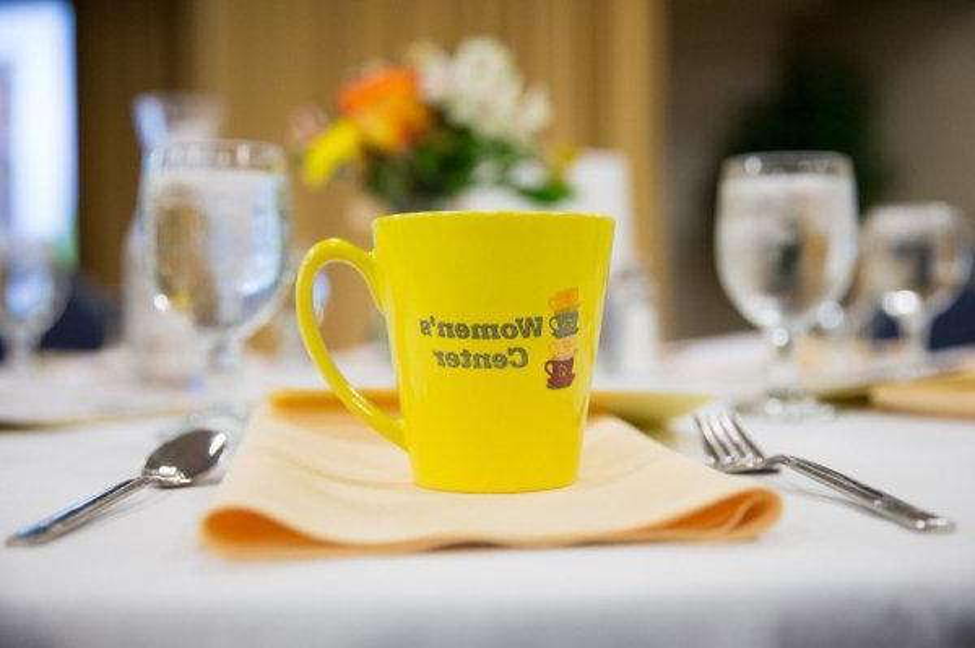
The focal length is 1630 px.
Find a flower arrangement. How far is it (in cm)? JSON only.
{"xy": [437, 129], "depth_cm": 149.9}
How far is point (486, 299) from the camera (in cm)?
61.6
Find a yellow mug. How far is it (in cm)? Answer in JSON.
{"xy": [478, 341], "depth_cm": 61.7}
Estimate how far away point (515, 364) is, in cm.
61.7
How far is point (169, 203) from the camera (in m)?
0.840
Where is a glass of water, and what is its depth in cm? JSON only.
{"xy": [787, 255], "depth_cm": 91.6}
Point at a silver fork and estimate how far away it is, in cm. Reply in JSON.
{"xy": [753, 458], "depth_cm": 65.9}
